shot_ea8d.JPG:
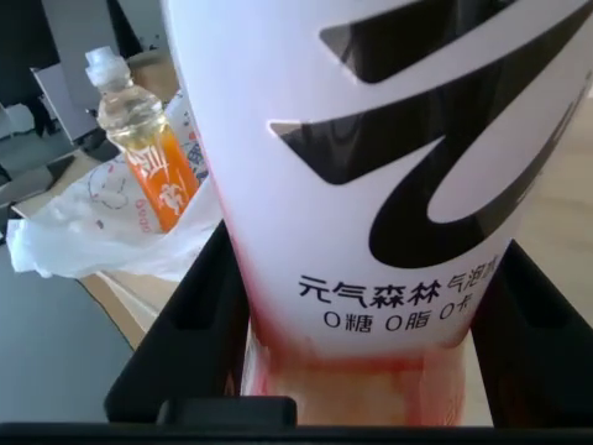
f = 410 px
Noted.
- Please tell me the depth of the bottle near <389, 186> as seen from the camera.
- 5.7 centimeters
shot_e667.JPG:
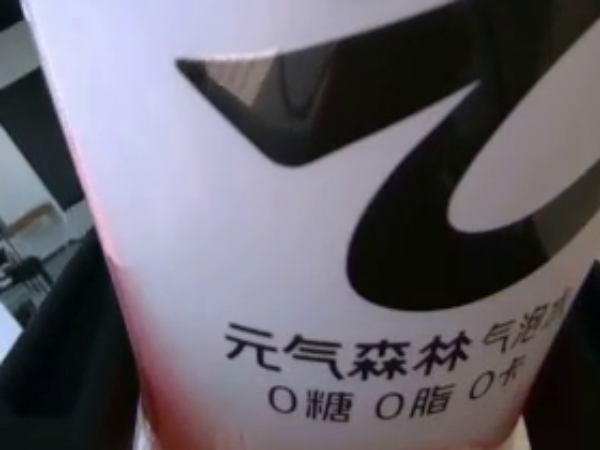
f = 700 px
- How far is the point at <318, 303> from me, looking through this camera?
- 6.7 centimeters
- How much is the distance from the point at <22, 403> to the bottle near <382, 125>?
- 5.4 centimeters
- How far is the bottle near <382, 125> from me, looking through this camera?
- 5.5 centimeters
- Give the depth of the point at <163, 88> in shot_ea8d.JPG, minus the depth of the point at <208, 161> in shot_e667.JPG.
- 87.3 centimeters
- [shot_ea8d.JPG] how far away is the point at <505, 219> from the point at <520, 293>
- 3.0 centimeters
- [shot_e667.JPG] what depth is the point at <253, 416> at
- 7.8 centimeters
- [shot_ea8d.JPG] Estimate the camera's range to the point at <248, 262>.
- 7.9 centimeters
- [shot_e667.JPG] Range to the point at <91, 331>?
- 9.0 centimeters
